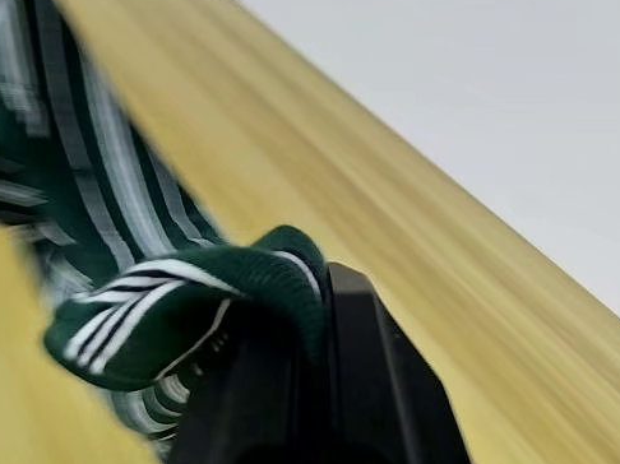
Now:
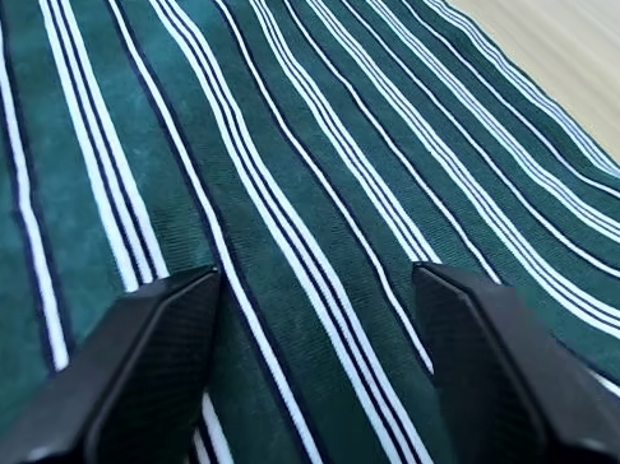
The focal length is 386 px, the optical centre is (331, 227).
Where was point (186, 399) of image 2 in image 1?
on the gripper
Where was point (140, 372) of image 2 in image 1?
on the gripper
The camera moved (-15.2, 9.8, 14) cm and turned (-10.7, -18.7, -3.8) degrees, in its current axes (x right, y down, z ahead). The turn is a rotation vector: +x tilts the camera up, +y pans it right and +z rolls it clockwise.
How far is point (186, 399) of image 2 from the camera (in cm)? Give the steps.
Match in image 1: it moves with the camera, so can't triangulate
Estimated depth: about 7.6 cm
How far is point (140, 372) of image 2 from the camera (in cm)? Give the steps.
Match in image 1: it moves with the camera, so can't triangulate
Estimated depth: about 6.2 cm
